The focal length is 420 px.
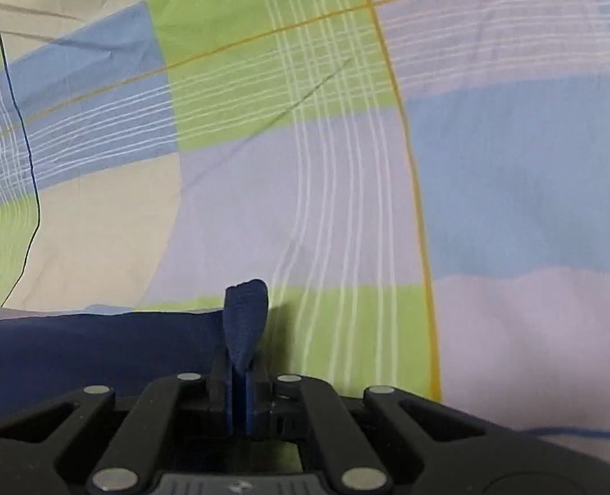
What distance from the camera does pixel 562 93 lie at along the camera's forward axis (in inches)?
8.13

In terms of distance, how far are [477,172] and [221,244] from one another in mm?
146

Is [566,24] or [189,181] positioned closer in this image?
[566,24]

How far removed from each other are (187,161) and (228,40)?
0.102 meters

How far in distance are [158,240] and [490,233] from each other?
20.9 centimetres

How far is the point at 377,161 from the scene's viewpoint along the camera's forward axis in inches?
9.48

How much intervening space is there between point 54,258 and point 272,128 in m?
0.211

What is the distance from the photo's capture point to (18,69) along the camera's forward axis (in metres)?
0.345

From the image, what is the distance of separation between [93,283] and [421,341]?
0.227 metres

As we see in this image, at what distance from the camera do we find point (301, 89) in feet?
0.946

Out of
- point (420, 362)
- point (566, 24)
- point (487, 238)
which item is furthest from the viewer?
point (566, 24)

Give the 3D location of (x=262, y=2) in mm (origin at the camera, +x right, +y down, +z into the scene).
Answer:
(-26, -188, 288)

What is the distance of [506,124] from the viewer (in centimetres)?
21.7

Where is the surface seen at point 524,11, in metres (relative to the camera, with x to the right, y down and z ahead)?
(0.150, -0.152, 0.221)

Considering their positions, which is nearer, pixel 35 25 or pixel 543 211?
pixel 543 211

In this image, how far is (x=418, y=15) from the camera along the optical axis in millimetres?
252

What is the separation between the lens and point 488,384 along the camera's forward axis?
11.6cm

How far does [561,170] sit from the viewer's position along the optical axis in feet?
0.601

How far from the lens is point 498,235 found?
0.165 meters

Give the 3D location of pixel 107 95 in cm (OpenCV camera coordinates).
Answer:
(-17.4, -14.0, 33.9)

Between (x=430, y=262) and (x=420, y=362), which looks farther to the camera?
(x=430, y=262)

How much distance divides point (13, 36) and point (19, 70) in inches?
1.63

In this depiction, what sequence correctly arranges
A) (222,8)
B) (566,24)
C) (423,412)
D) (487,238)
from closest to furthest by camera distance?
(423,412)
(487,238)
(566,24)
(222,8)
